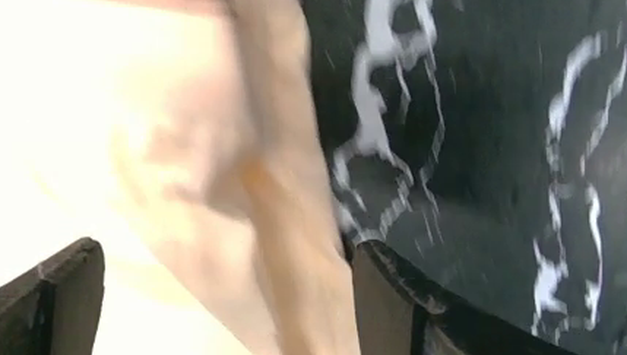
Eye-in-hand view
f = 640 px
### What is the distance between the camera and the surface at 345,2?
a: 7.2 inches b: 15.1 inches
a

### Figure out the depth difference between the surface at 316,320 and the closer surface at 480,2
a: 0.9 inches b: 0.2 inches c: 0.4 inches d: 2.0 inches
d

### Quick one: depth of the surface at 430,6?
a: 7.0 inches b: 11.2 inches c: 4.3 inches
a

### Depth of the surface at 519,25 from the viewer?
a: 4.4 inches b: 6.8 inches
b

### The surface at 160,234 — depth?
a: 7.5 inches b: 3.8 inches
a

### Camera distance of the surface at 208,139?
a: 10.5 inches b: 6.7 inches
b

